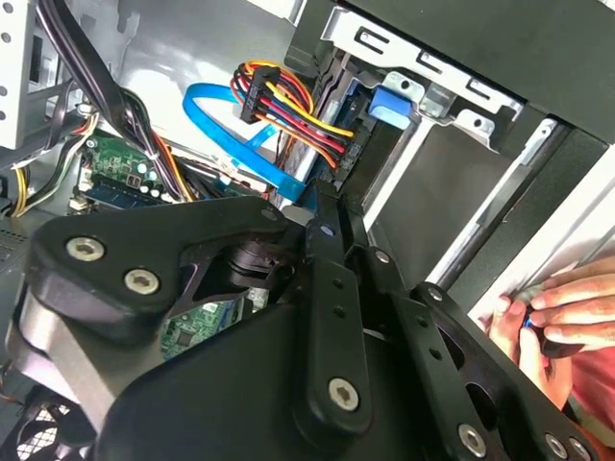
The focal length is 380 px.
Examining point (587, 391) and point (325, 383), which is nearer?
point (325, 383)

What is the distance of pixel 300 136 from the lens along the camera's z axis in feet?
0.548

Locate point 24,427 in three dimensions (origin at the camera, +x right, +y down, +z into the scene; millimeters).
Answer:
(-236, 167, 316)

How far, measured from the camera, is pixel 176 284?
0.238 ft

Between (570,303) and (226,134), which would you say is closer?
(226,134)

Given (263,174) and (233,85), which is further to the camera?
(233,85)

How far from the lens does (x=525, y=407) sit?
8.3cm

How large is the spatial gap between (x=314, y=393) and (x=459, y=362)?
2.40 inches

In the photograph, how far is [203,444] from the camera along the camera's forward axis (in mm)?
53

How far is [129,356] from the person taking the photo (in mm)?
66

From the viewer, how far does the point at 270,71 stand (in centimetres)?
16.1

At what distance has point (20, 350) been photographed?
0.073 m

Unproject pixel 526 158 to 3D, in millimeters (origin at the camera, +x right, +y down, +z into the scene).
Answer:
(92, -29, 157)

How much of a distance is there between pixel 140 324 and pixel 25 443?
1.160 feet

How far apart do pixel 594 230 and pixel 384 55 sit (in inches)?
14.11

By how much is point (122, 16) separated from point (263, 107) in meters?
0.130

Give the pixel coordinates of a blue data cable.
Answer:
[219,138]

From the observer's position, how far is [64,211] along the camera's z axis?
0.344 m
